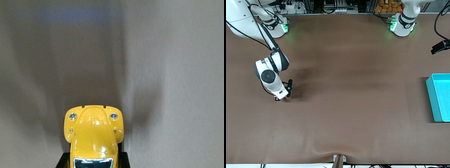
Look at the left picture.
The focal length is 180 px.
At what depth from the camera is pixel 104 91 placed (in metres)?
0.145

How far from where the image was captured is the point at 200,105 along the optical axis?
0.146m

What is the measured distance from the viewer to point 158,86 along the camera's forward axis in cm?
14.2

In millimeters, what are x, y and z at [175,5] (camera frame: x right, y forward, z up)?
(44, 127, 54)

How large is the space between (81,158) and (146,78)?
0.075 meters

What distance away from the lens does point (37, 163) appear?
161 mm

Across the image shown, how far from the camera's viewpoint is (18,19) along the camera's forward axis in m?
0.132

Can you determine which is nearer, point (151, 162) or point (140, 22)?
point (140, 22)

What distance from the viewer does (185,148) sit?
157mm

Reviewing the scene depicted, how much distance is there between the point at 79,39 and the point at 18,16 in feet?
0.155

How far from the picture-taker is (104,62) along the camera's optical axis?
138 millimetres

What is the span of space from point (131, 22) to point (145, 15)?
1.1 cm

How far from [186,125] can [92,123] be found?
0.267ft

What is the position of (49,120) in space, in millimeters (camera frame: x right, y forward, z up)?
(-54, 151, -31)

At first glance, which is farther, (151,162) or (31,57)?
(151,162)

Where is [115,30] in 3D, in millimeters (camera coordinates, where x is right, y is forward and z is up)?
(3, 132, 39)

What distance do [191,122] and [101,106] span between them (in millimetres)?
77

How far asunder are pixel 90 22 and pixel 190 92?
0.093m

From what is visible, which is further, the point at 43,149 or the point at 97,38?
the point at 43,149

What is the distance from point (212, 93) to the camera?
0.471 feet

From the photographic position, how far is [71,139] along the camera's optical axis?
5.02 inches
